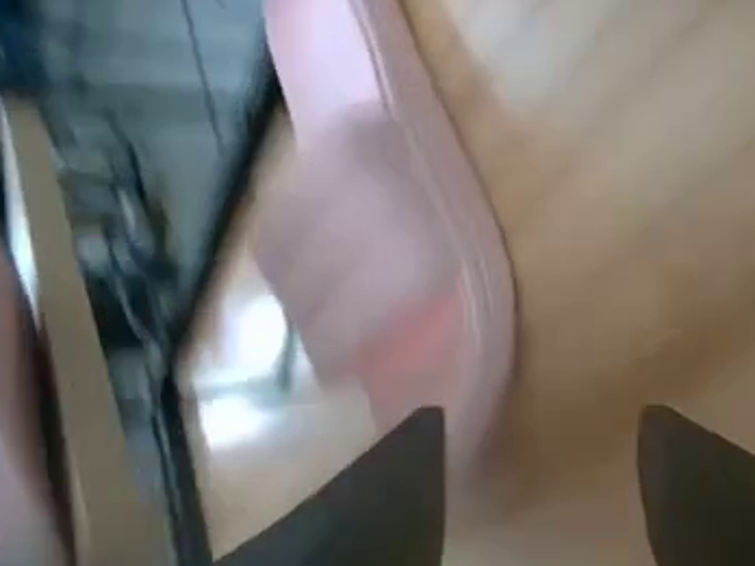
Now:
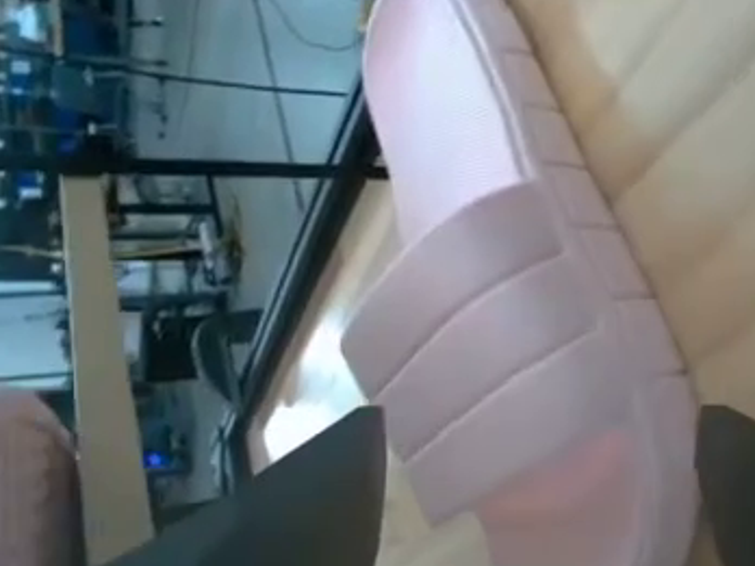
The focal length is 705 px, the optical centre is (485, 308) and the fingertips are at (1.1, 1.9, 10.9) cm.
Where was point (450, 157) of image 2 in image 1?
[332, 78]
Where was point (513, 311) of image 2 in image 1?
[380, 219]
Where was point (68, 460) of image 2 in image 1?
[31, 329]
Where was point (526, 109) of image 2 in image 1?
[389, 47]
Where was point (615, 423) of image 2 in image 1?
[452, 293]
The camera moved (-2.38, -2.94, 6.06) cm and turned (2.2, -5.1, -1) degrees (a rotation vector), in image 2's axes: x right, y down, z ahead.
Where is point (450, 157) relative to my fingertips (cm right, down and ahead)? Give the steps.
Same point in image 1: (332, 78)
Lens distortion: small
With the camera's turn undone = (332, 78) rotated by (-2.2, 5.1, 1) degrees = (402, 109)
Disparity in x = 402 - 450 = -48 px
Pixels from centre = 402 - 485 = -83 px
Depth = (focal length × move right - pixels from centre × move ahead) / disparity = (705 × (-2.38) - (-83) × 6.06) / (-48) = (-1677.9 - (-502.98)) / (-48) = -1174.92 / (-48) = 24.5 cm
Right of the camera = (x - centre x) × depth / focal length = (450 - 485) × 24.5 / 705 = -1.2 cm
Down from the camera = (y - centre y) × depth / focal length = (157 - 308) × 24.5 / 705 = -5.2 cm
From the fingertips = (right, down, depth) - fingertips = (-1.2, -5.2, 24.5) - (1.1, 1.9, 10.9) = (-2.3, -7.1, 13.6) cm
Is that point where the fingertips would close? no
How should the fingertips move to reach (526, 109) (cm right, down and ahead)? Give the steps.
Same point in image 1: (389, 47)
Lens distortion: small
With the camera's turn undone = (389, 47) rotated by (-2.2, 5.1, 1) degrees = (457, 78)
Disparity in x = 457 - 526 = -69 px
Pixels from centre = 457 - 485 = -28 px
Depth = (focal length × move right - pixels from centre × move ahead) / disparity = (705 × (-2.38) - (-28) × 6.06) / (-69) = (-1677.9 - (-169.68)) / (-69) = -1508.22 / (-69) = 21.9 cm
Right of the camera = (x - centre x) × depth / focal length = (526 - 485) × 21.9 / 705 = 1.3 cm
Down from the camera = (y - centre y) × depth / focal length = (109 - 308) × 21.9 / 705 = -6.2 cm
From the fingertips = (right, down, depth) - fingertips = (1.3, -6.2, 21.9) - (1.1, 1.9, 10.9) = (0.2, -8.1, 11.0) cm
Is that point where the fingertips would close? no
